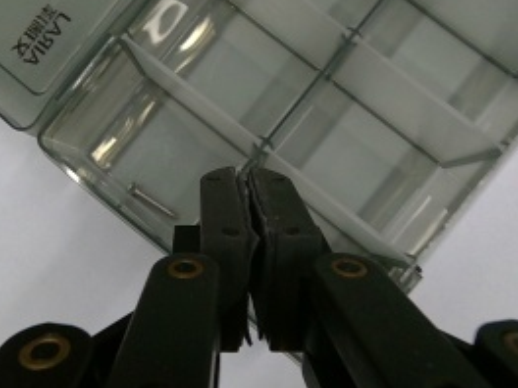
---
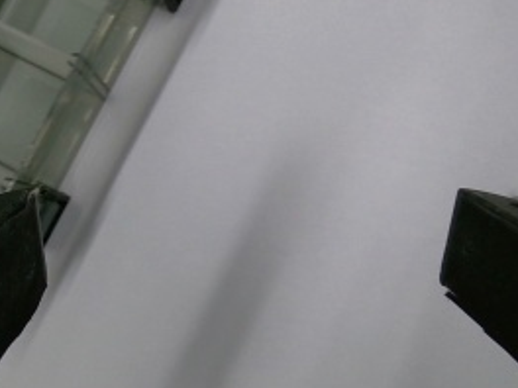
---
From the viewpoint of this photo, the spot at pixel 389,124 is 190 millimetres away.
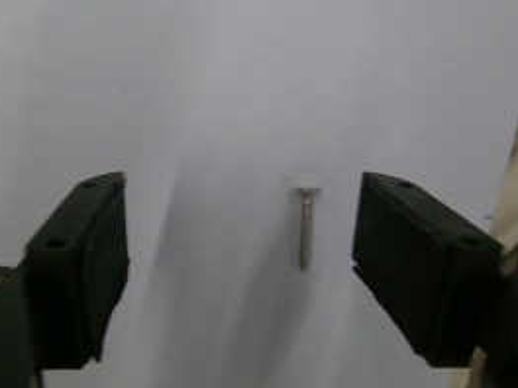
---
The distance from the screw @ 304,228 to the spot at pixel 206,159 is 36 millimetres.
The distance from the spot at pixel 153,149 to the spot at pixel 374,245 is 67 millimetres.
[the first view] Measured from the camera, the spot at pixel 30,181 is 182 millimetres away.
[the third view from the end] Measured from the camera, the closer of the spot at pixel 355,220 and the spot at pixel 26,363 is the spot at pixel 26,363.
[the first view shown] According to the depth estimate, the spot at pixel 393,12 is 192 millimetres from the camera.
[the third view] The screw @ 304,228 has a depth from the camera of 130 millimetres.
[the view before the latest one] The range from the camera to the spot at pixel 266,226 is 182 millimetres.
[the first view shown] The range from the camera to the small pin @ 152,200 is 182 millimetres.
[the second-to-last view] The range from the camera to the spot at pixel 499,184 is 191 millimetres.
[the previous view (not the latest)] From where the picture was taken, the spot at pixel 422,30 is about 195 millimetres away.
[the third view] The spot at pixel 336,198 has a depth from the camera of 131 millimetres.
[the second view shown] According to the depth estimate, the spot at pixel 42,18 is 183 millimetres from the camera.
